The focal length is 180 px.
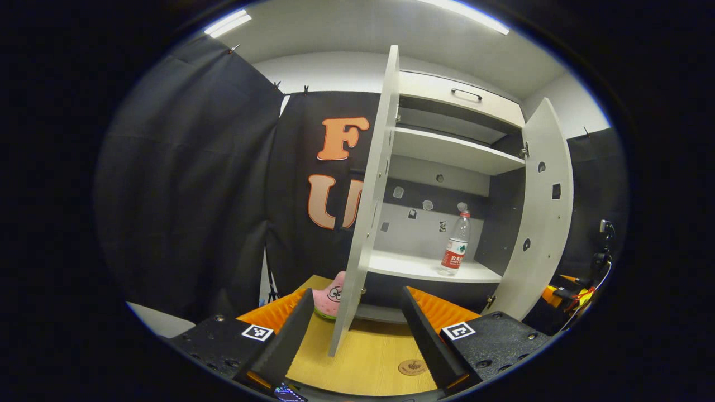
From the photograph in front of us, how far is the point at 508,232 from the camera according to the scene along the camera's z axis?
0.46m

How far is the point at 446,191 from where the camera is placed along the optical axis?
0.73m

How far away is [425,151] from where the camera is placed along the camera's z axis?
64.0 cm

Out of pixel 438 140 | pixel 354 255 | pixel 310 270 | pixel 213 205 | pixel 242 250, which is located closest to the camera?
pixel 354 255

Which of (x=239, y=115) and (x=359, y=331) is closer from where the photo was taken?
(x=359, y=331)

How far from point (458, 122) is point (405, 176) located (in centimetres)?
36.9

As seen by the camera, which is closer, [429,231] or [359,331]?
[359,331]

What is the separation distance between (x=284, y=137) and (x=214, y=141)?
0.55 metres

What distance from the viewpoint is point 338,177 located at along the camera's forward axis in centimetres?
101.0

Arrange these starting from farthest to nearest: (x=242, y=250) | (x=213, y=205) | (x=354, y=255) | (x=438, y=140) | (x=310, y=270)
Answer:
1. (x=310, y=270)
2. (x=242, y=250)
3. (x=213, y=205)
4. (x=438, y=140)
5. (x=354, y=255)

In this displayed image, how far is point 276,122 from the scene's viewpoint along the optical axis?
3.404ft

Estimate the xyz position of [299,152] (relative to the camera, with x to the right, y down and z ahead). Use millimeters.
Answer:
(-367, -378, 1075)

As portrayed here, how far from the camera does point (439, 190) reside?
73.2 cm

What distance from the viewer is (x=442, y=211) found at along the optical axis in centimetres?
72.5

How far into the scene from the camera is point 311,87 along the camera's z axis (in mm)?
1152

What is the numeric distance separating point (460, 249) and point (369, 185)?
1.314 feet

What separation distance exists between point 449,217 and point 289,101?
4.619 ft

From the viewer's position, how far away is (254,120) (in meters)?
0.82

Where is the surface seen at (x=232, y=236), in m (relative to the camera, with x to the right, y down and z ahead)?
(-0.640, 0.193, 0.747)

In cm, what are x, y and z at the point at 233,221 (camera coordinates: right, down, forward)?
(-63.0, 10.5, 76.2)

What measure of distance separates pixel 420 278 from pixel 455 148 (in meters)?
0.49

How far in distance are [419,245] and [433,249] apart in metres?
0.07

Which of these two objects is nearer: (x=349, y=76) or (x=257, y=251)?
(x=257, y=251)
